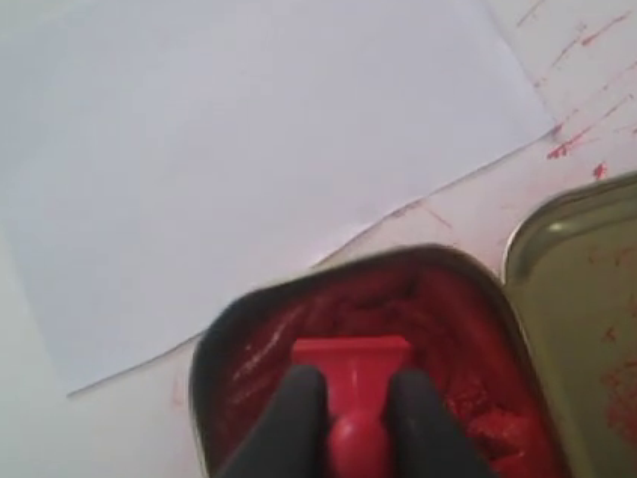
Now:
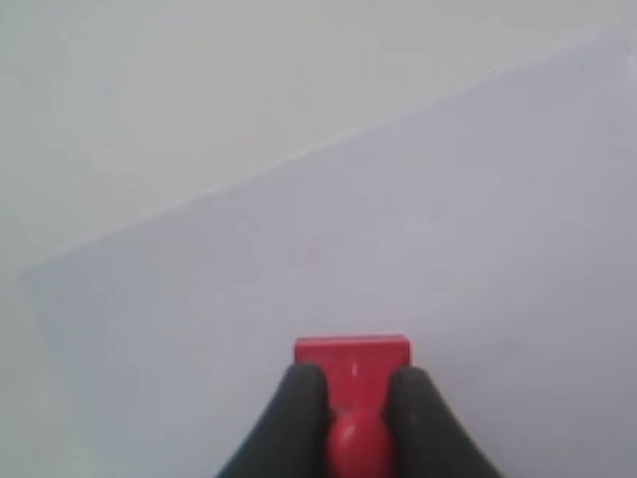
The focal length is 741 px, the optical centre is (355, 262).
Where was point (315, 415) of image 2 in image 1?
on the gripper
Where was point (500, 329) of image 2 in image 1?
[315, 82]
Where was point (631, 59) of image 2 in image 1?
out of view
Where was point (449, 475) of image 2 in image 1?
on the gripper
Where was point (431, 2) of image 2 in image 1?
out of view
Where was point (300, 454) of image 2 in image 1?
on the gripper
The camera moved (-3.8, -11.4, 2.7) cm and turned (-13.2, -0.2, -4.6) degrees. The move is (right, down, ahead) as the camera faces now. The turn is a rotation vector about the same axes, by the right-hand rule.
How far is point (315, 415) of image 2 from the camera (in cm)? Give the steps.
Match in image 1: it moves with the camera, so can't triangulate
Depth by eye ≈ 10.9 cm
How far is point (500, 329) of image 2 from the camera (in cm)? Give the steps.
Match in image 1: (315, 82)
Lens distortion: small
Corrected for the turn = (315, 82) rotated by (13.2, 0.2, 4.6) degrees = (337, -116)
Parallax in y = -116 - 329 = -445 px
Pixels from centre = -116 - 262 = -378 px
Depth = (focal length · move down - pixels from centre · move ahead) / parallax = (741 · (-11.4) - (-378) · 2.7) / (-445) = (-8447.4 - (-1020.6)) / (-445) = -7426.8 / (-445) = 16.7 cm
